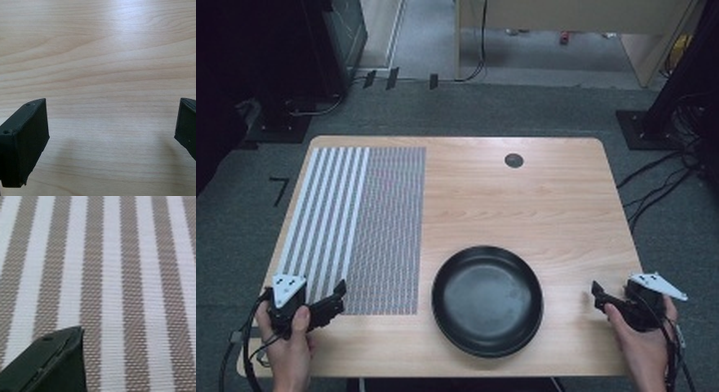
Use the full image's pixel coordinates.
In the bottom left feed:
Distance of the spot at (99, 354) from the lens?
6.8 inches

Work out whether the spot at (85, 252) or the spot at (7, 349) is the more distant one.
the spot at (85, 252)

Please report the distance between the lens and the spot at (179, 259).
8.4 inches

Tell me the distance from the camera to the spot at (174, 257).
8.5 inches

Are the camera and the spot at (53, 241) more than 3.7 inches apart? Yes or no?
yes

Guess how far the spot at (37, 252) is from the lens.
9.0 inches

Can you estimate how far the spot at (179, 259) is from the spot at (37, 252)?
3.4 inches

How far apart, point to point, are the spot at (53, 241) and the spot at (85, 252)?
0.9 inches

